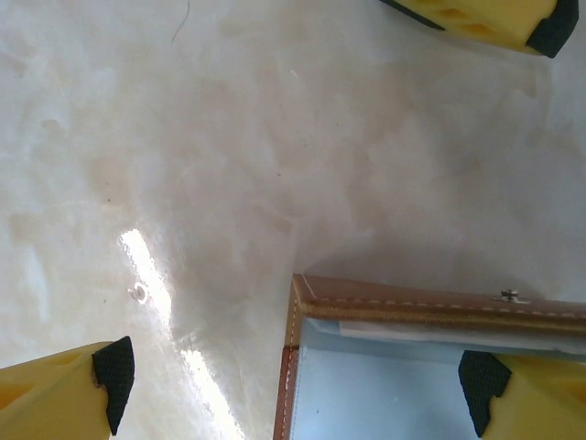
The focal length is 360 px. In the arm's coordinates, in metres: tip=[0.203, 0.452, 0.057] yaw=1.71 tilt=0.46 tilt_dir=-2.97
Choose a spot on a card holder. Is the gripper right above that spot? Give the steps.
Card holder: at (373, 352)
Spot straight below the gripper: (296, 316)
Error right in the picture ≈ 0.029 m
Error up in the picture ≈ -0.015 m
Picture right, in the arm's axes = (cos(yaw), sin(yaw)) = (cos(1.71), sin(1.71)) = (-0.139, 0.990)
Picture up, in the arm's axes = (-sin(yaw), cos(yaw)) = (-0.990, -0.139)
Move = error right * picture right + error up * picture up = 0.029 * (-0.139, 0.990) + (-0.015) * (-0.990, -0.139) = (0.011, 0.031) m
Target = tip + move = (0.203, 0.452) + (0.011, 0.031) = (0.214, 0.483) m
Length of the move = sqrt(0.011^2 + 0.031^2) = 0.033 m
Lined up (within 0.02 m)? 0.033 >= 0.02, so no
